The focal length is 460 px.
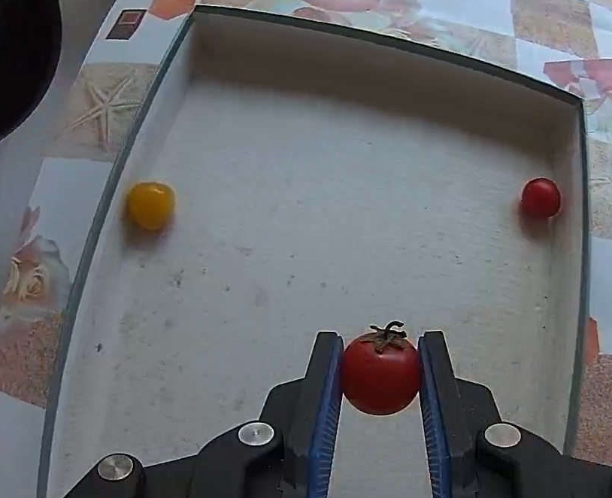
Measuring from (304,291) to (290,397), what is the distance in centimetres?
10.5

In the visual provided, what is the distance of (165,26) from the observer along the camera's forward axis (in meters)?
0.245

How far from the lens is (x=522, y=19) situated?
0.251 meters

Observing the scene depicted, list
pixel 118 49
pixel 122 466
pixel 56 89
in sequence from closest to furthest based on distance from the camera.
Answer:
1. pixel 122 466
2. pixel 118 49
3. pixel 56 89

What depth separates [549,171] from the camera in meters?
0.219

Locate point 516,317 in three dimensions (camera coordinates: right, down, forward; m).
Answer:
(0.097, 0.033, 0.198)

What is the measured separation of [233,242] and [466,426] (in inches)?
5.75

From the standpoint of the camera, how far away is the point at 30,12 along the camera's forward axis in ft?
1.332

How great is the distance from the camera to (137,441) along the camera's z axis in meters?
0.183

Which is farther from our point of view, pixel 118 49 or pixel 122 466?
pixel 118 49

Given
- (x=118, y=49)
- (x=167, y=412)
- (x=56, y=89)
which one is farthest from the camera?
(x=56, y=89)

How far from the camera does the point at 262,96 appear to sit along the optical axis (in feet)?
0.750

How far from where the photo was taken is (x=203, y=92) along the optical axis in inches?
9.04

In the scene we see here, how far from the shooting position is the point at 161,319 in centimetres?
19.8

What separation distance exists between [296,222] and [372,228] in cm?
3.5

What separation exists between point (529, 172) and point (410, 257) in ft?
0.270

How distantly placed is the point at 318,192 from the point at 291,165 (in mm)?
19

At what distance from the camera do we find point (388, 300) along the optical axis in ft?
0.656

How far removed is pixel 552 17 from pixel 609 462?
11.02 inches

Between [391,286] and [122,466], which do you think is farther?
[391,286]

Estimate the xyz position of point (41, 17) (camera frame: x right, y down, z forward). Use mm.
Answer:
(-313, -251, 418)

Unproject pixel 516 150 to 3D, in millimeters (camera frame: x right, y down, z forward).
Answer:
(110, -52, 222)
